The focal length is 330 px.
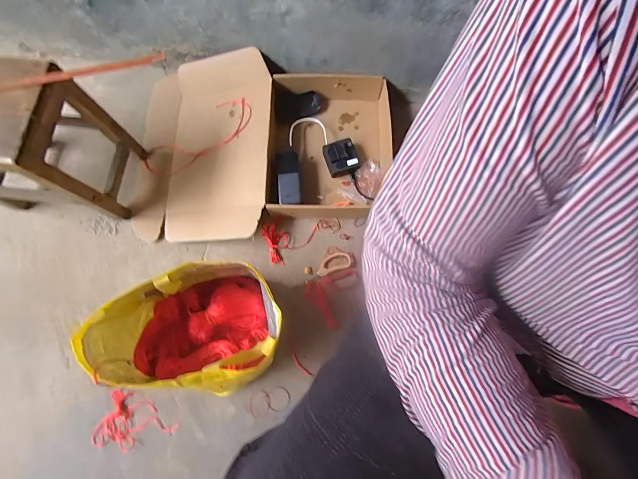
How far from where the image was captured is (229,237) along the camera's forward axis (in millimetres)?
706

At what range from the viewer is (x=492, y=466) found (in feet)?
0.665

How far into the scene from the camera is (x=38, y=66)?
526mm

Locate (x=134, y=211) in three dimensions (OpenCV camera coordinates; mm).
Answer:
(-440, -68, 792)

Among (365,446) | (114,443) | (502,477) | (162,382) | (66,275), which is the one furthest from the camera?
(66,275)

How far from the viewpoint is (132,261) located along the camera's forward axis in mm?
746

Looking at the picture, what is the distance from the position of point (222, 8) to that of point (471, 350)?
75.6cm

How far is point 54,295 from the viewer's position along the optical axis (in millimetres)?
745

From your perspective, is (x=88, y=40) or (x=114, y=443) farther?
(x=88, y=40)

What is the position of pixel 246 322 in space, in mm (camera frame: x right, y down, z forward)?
(-139, 158, 634)

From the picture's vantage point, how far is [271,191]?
71.8 centimetres

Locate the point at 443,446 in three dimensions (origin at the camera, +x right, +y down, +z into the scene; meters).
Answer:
(0.085, 0.141, 0.225)

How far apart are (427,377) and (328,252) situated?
52.8 cm

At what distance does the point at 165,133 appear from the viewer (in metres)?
0.815

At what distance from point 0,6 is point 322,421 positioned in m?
1.138

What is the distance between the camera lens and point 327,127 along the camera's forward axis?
0.829 m

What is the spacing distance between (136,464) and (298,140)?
2.473 feet

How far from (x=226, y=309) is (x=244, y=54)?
0.571 meters

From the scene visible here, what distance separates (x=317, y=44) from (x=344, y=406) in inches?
27.84

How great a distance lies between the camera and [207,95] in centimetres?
78.9

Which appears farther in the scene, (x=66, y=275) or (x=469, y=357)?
(x=66, y=275)

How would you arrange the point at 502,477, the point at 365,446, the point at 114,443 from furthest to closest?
the point at 114,443 → the point at 365,446 → the point at 502,477
